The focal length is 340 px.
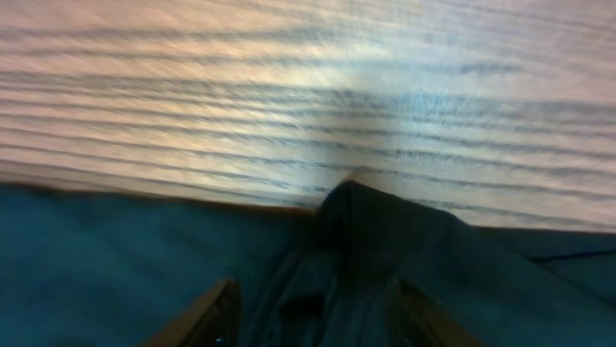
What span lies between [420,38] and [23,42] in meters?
0.181

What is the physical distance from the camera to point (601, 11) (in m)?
0.126

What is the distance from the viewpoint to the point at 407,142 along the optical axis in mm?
139

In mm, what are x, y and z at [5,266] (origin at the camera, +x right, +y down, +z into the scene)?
(-151, 46, 169)

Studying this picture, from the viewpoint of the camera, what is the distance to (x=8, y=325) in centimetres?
17.1

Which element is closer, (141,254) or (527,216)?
(527,216)

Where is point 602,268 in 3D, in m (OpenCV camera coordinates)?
(0.117, 0.038, 0.132)

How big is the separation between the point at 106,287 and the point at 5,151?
8.3 cm

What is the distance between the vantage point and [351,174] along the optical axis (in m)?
0.143

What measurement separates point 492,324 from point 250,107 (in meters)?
0.136

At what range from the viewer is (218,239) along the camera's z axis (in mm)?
152

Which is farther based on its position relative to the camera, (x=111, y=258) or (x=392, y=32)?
(x=111, y=258)

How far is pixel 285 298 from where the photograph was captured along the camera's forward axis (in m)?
0.146

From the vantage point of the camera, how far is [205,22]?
146mm

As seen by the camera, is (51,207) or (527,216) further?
(51,207)

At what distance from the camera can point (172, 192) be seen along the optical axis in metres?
0.155

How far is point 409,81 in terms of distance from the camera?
0.137 metres

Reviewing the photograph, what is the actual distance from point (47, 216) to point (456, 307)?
0.192m

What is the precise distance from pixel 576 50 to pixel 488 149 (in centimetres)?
5.0

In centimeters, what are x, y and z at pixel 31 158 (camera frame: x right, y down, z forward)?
(-13.3, -0.7, 16.3)

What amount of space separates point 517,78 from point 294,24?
0.304 feet
